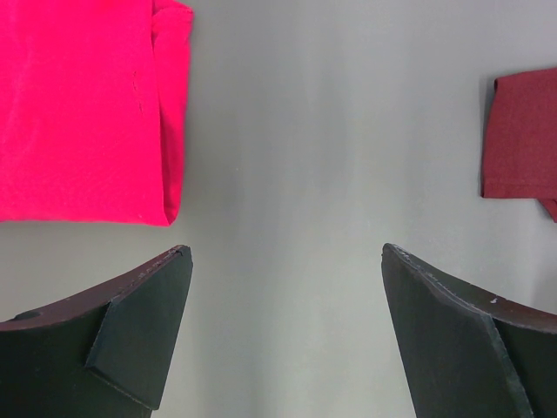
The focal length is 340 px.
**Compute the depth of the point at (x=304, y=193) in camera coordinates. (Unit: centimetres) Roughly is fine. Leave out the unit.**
30

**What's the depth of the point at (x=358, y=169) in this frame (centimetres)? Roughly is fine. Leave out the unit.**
30

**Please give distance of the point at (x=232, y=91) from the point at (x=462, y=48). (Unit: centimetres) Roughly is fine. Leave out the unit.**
20

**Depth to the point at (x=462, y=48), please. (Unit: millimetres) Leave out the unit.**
295

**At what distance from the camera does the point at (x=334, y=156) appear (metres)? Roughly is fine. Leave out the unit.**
0.30

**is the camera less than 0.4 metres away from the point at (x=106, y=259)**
Yep.

